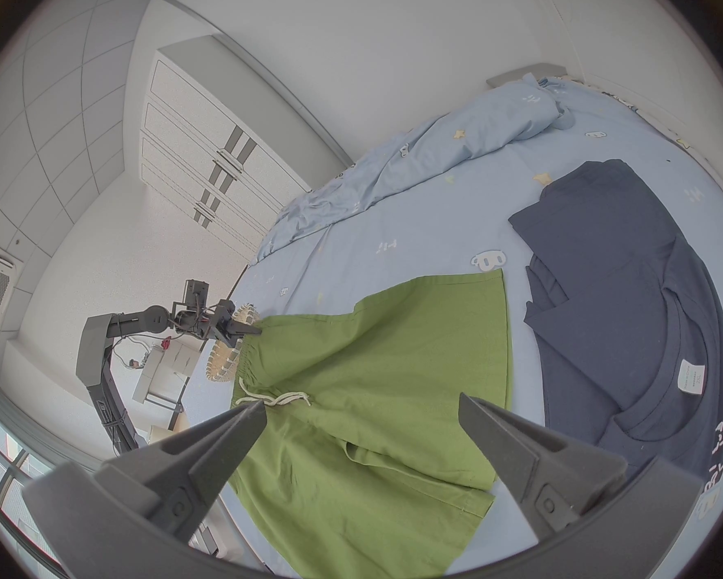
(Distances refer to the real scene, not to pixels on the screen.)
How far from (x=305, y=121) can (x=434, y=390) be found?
6.099ft

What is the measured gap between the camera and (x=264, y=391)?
1.256 ft

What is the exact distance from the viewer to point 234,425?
0.060 meters

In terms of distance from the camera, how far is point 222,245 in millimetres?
2229

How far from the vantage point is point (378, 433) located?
21.1cm

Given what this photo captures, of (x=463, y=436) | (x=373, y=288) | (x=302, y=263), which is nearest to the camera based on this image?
(x=463, y=436)

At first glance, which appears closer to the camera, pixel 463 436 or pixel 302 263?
pixel 463 436

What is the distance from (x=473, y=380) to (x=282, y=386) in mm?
339

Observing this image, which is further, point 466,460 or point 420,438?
point 420,438

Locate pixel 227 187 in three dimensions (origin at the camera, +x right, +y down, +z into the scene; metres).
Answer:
(-1.065, -0.827, 1.426)

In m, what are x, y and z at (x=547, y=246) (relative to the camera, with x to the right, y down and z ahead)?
(0.247, -0.059, 0.223)

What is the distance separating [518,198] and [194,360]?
362.5cm

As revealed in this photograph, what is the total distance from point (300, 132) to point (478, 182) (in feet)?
4.758

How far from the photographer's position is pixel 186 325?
14.91 inches

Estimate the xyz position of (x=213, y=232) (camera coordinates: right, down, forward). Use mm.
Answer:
(-1647, -644, 2015)

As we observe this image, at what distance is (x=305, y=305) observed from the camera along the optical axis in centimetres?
53.1

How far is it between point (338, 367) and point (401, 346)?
0.113 m

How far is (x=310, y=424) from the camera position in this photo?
27.2 centimetres

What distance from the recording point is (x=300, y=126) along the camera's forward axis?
1291 millimetres

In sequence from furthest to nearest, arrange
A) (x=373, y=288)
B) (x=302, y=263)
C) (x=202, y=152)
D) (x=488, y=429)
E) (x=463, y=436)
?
(x=202, y=152) > (x=302, y=263) > (x=373, y=288) > (x=463, y=436) > (x=488, y=429)

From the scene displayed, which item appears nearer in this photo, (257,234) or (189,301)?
(189,301)

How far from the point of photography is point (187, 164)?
1.263 metres

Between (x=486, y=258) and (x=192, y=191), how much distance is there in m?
2.295
